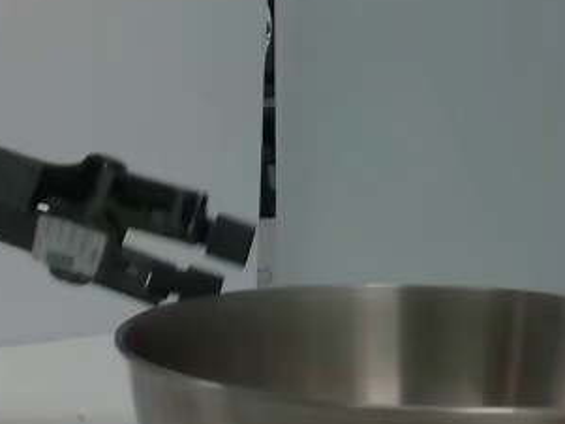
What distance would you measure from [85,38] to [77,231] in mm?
375

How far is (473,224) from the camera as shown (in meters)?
0.796

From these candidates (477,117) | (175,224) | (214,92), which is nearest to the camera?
(175,224)

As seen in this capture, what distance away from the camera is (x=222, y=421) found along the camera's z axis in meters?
0.323

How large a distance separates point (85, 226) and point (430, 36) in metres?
0.389

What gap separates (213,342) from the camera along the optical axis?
1.511ft

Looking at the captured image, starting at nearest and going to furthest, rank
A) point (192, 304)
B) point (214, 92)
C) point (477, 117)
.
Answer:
point (192, 304), point (477, 117), point (214, 92)

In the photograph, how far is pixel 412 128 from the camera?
0.839 meters

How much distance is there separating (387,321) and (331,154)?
1.393 ft

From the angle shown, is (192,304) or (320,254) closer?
(192,304)

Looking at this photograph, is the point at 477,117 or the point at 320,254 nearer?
the point at 477,117

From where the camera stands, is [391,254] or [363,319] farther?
[391,254]

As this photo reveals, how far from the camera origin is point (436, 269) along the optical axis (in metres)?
0.830

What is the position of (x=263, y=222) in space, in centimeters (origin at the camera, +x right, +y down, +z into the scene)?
(-1.6, 0.9, 97.7)

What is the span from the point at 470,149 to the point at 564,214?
91mm

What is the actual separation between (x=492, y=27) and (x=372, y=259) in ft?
0.707

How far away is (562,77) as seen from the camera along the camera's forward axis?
723 millimetres

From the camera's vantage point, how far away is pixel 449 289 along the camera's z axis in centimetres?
49.9

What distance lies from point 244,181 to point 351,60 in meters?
0.145

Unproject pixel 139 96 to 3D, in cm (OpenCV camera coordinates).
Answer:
(-11.1, -9.0, 88.5)

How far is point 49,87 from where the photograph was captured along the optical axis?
32.94 inches

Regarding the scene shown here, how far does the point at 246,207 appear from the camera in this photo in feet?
3.152

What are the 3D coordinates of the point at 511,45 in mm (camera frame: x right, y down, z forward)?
(154, -112, 755)
